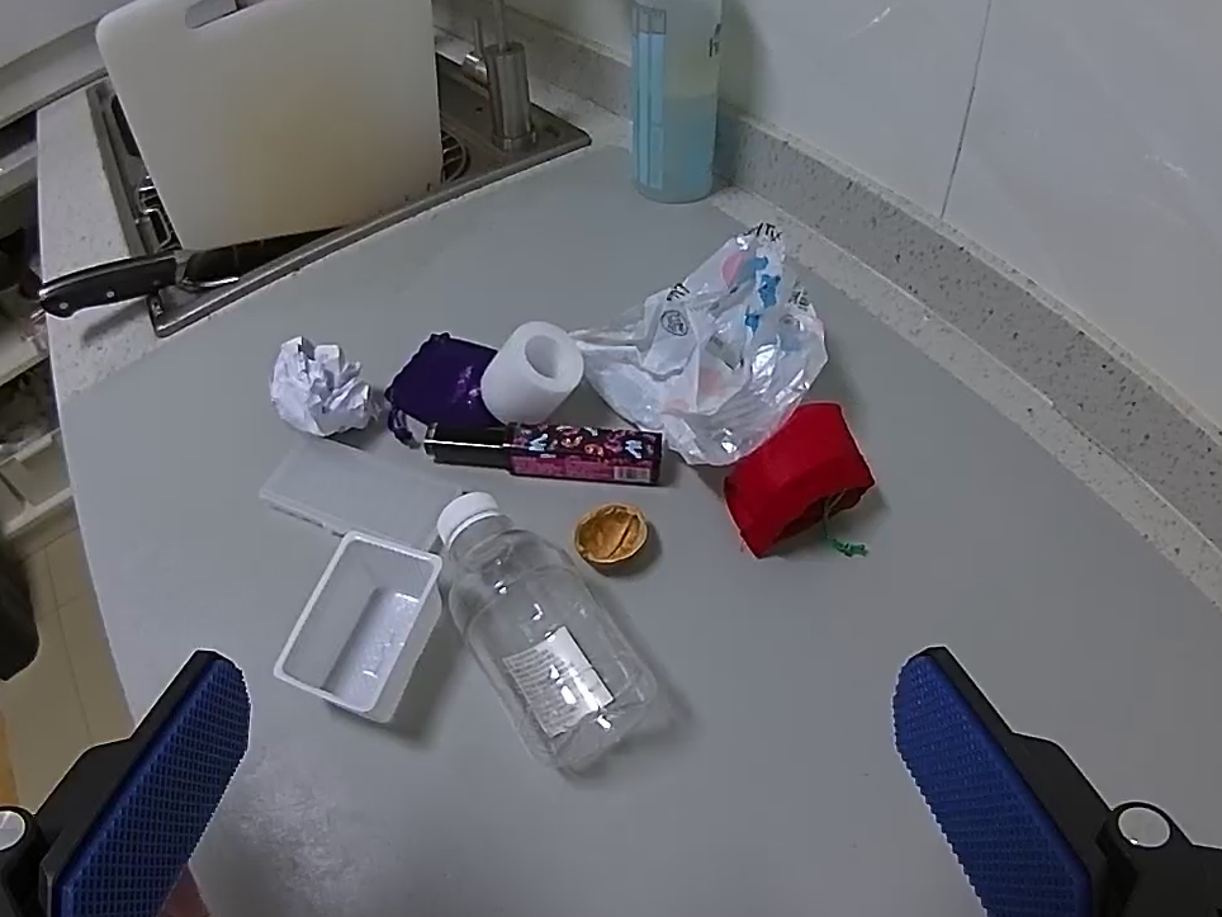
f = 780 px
For a two-finger grasp, how wide is the red pouch? Tell me briefly.
Answer: Approximately 7.2 cm.
Which is more close to camera, the sink or the white tray? Tell me briefly.
Answer: The white tray, I think.
